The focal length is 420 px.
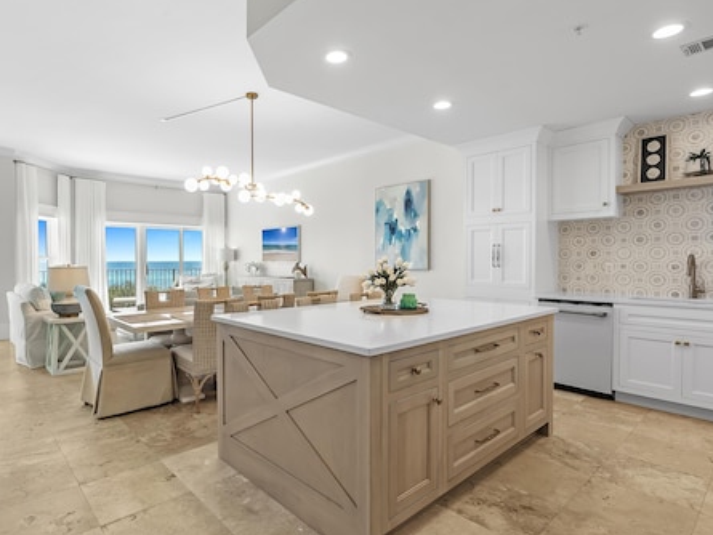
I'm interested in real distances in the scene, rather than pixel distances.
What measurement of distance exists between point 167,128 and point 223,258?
12.6ft

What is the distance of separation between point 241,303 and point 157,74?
2.09m

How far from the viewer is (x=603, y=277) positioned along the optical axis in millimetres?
4215

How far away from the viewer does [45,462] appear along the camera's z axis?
2260 millimetres

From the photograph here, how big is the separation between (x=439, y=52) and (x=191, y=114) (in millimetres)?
2984

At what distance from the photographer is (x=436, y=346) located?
190 centimetres

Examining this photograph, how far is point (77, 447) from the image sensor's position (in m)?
2.46

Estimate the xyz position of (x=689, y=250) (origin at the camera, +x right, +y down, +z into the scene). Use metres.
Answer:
(2.68, -0.14, 3.80)

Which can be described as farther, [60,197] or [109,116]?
[60,197]

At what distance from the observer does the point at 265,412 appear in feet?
6.71

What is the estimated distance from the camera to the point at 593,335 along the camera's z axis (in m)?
3.81

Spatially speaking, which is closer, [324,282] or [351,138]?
[351,138]

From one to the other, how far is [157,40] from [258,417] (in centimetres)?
268

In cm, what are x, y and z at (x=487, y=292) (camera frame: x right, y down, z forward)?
(127, 24, 438)

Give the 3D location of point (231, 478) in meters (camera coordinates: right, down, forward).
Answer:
(-0.68, 1.12, 2.20)

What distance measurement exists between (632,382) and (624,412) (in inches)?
11.5

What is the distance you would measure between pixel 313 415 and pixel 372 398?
0.36 m

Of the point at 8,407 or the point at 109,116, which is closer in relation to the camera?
the point at 8,407

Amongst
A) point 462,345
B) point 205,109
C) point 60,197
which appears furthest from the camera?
point 60,197

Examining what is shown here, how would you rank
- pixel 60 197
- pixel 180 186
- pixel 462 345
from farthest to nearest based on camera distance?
pixel 180 186 → pixel 60 197 → pixel 462 345

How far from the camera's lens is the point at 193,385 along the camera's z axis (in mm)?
3261

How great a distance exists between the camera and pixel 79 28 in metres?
2.67

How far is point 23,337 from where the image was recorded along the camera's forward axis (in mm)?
4174
